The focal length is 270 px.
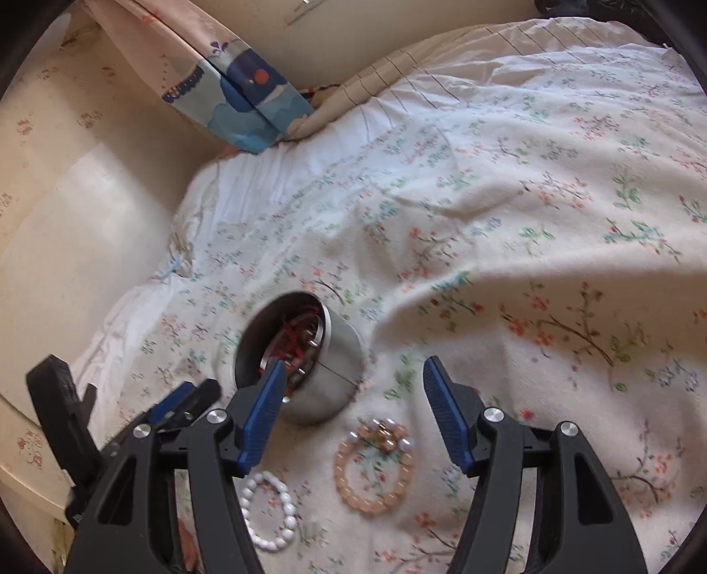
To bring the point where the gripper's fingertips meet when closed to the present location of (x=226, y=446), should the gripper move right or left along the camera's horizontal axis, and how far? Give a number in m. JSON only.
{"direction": "left", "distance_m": 0.039}

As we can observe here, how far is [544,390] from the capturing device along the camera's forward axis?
9.8cm

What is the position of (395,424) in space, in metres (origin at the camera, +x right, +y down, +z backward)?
(0.024, 0.076, -0.148)

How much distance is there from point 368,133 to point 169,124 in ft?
3.399

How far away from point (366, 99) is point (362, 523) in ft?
2.739

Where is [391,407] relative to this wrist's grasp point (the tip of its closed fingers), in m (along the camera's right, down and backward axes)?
(0.021, 0.033, -0.029)

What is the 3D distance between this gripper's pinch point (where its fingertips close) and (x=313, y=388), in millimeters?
47

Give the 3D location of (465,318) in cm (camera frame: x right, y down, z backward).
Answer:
(6.4, 1.3, -14.8)

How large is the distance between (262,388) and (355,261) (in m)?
0.180

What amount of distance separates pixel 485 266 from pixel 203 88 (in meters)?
1.017

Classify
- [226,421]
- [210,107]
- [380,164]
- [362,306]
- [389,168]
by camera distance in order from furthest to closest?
[210,107] > [380,164] > [389,168] > [362,306] > [226,421]

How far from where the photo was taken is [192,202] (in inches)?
27.56

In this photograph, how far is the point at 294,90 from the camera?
2.224 feet

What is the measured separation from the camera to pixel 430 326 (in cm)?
16.6

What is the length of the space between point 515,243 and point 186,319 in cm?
51.7

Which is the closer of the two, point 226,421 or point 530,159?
point 226,421

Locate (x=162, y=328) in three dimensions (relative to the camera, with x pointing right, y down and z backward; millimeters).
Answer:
(-365, 62, -418)

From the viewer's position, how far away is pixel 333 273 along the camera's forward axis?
26.7 centimetres

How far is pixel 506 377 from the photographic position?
11.6 centimetres

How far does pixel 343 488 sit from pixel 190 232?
74.2cm

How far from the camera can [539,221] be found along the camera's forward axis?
5.40 inches

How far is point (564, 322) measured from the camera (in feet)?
0.347

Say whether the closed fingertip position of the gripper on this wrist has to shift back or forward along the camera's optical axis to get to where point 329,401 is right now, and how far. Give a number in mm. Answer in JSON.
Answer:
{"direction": "forward", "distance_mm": 46}

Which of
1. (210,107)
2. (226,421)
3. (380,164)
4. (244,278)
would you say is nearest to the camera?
(226,421)

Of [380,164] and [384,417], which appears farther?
[380,164]

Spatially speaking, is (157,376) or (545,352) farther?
(157,376)

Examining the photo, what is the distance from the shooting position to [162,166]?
2.624 feet
